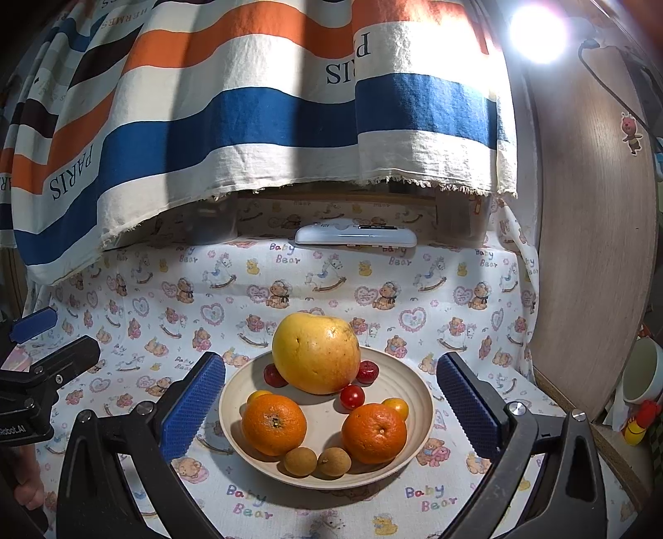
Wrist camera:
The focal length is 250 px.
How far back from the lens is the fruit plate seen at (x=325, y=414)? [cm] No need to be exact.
~22cm
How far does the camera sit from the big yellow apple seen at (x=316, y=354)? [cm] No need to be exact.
~21cm
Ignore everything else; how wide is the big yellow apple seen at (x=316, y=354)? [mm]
~85mm
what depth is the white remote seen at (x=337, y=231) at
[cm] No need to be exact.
~28cm
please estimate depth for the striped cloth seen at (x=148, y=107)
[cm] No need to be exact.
~17cm
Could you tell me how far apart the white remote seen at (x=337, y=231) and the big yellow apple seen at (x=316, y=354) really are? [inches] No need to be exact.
~5in
